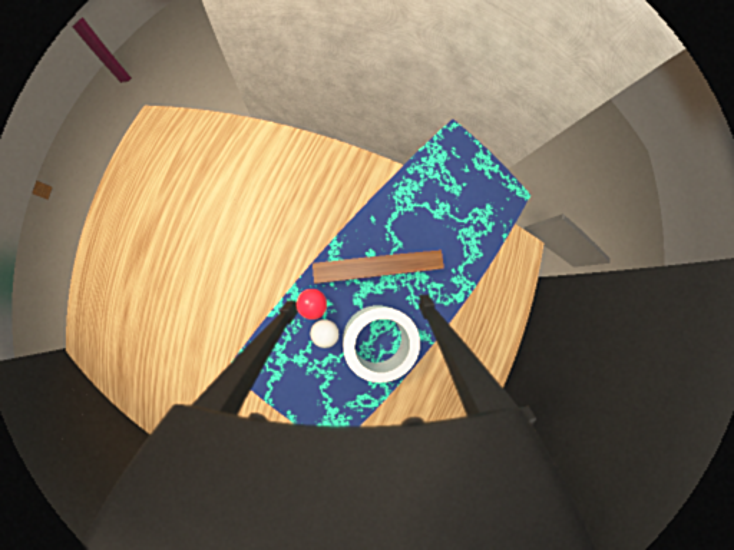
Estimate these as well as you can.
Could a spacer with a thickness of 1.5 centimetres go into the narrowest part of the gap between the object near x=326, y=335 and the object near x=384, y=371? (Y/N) N
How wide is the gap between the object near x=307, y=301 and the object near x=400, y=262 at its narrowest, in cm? 0.8
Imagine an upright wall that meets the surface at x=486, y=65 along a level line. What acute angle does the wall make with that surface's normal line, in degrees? 90
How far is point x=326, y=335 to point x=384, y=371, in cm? 9.4
